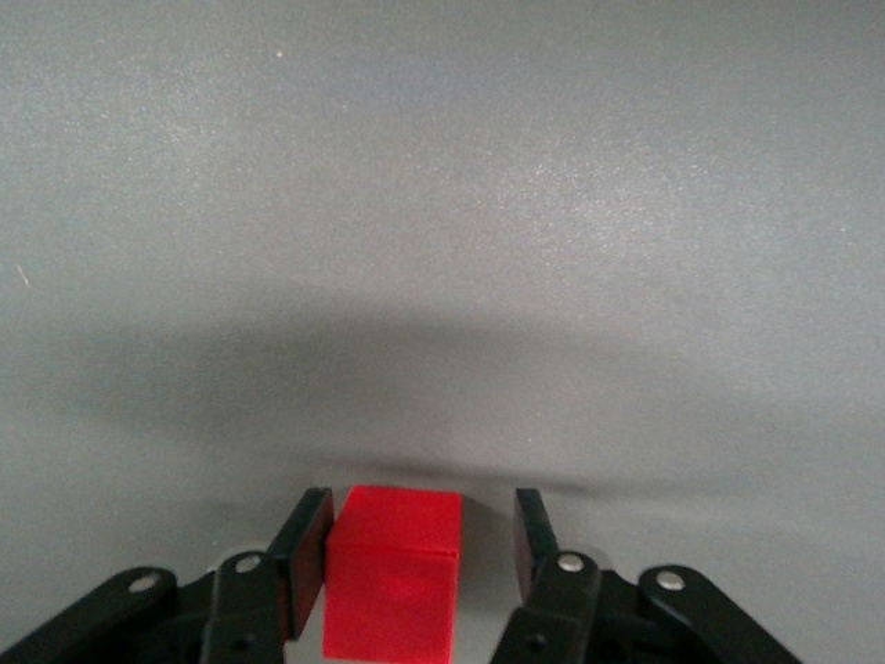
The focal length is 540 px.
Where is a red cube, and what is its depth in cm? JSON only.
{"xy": [394, 538], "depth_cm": 13.9}
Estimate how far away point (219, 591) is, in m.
0.105
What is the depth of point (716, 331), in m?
0.164
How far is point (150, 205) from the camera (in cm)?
16.1
